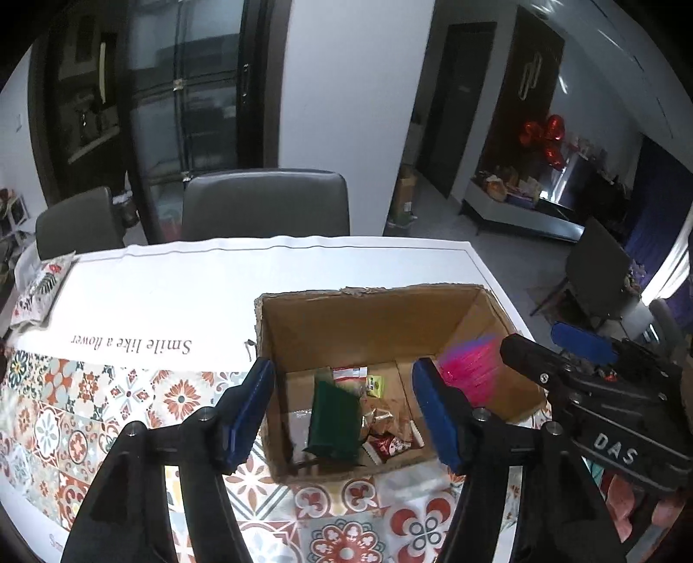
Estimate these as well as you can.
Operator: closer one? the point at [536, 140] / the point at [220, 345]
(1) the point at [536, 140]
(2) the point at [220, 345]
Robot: 2
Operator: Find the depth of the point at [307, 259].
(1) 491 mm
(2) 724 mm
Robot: 1
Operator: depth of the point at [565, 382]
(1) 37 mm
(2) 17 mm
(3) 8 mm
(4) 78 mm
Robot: 4
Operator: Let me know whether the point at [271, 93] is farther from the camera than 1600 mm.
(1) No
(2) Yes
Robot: 1
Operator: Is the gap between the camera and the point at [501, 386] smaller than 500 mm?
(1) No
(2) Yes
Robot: 2
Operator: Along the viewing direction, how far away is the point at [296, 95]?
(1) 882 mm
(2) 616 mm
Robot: 1
